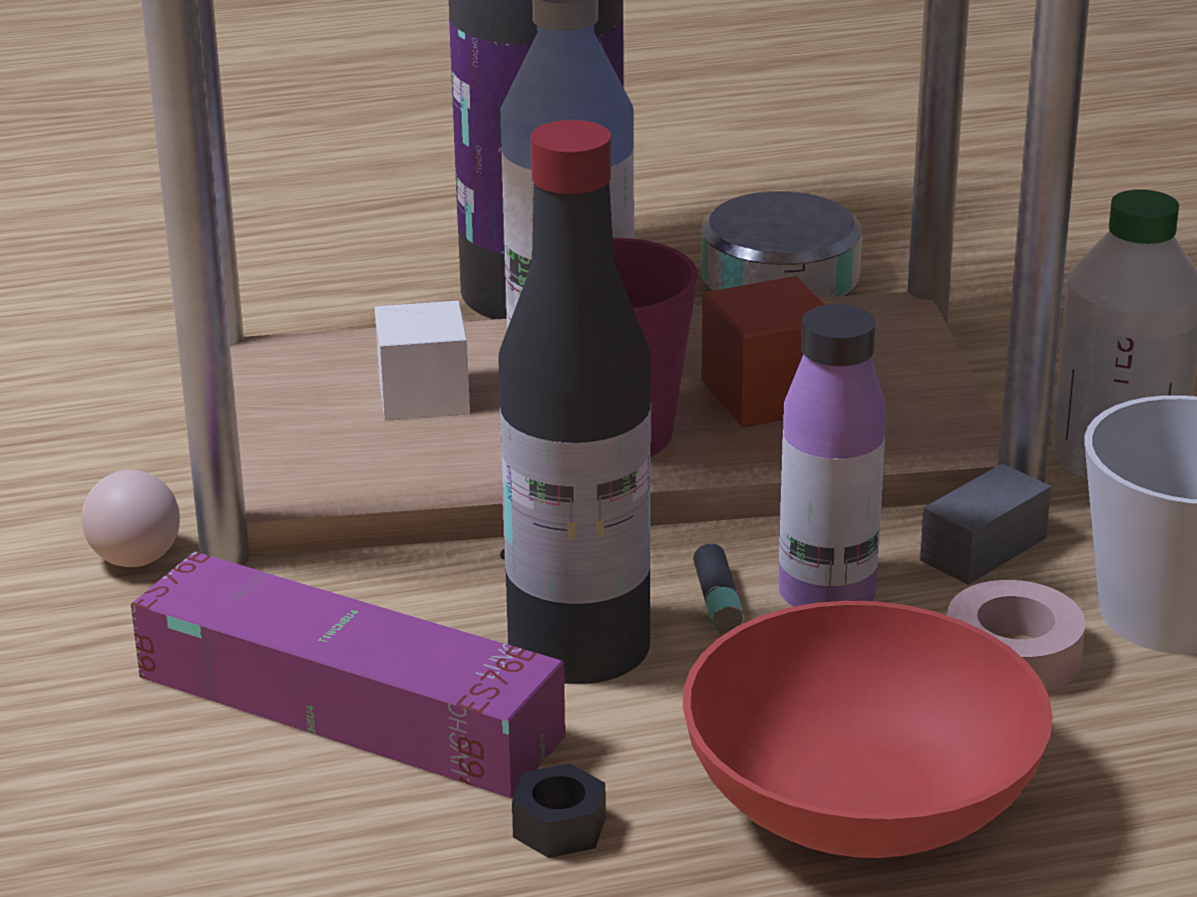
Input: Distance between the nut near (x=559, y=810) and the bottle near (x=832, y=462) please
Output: Around 0.2 m
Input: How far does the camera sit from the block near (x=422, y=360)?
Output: Around 1.2 m
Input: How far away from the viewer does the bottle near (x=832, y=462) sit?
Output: Around 1.0 m
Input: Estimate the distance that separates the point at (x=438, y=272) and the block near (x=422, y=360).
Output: Around 0.2 m
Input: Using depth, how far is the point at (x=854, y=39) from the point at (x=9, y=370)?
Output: Around 0.6 m
